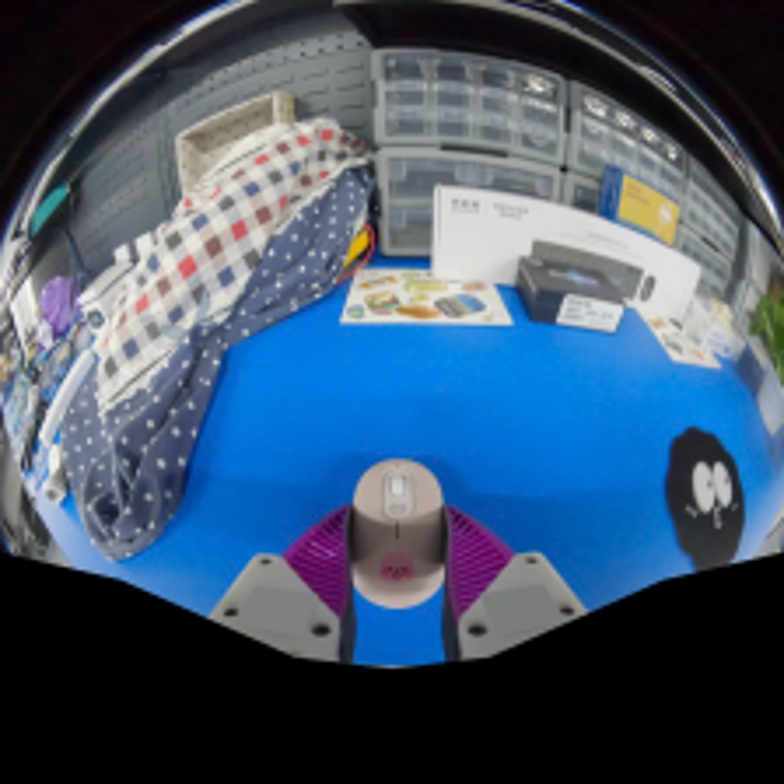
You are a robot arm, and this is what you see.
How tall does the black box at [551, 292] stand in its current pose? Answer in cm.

5.4

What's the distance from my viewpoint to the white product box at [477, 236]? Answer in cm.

37.2

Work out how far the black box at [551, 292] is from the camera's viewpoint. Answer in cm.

32.5

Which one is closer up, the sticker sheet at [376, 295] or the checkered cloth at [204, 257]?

checkered cloth

